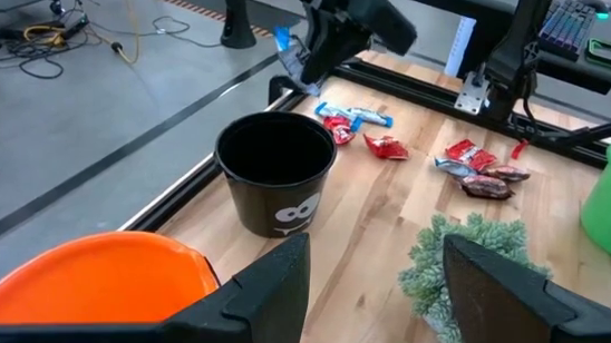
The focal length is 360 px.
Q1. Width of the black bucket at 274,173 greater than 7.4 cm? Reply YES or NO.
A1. YES

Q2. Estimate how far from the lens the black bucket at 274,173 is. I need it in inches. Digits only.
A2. 21.3

